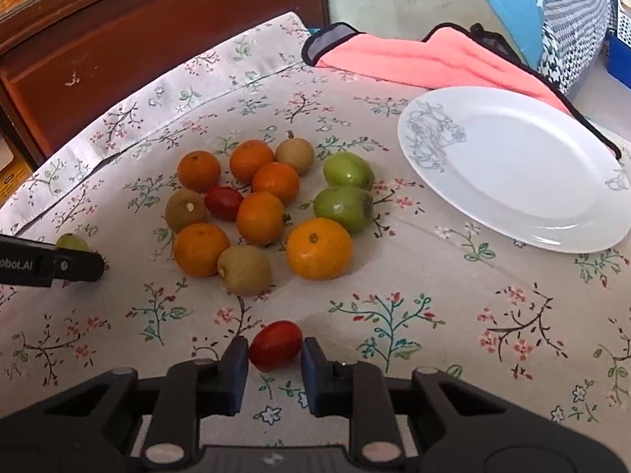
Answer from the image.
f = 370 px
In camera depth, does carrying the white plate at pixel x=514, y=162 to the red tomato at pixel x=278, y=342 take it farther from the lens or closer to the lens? Closer.
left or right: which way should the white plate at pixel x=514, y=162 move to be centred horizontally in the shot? Left.
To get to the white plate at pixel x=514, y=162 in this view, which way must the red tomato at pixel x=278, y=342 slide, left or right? Right.
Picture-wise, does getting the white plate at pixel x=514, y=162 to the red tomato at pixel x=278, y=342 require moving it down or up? Down.
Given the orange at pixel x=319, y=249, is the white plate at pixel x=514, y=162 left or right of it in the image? Right.
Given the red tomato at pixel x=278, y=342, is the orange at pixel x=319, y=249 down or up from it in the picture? Up.
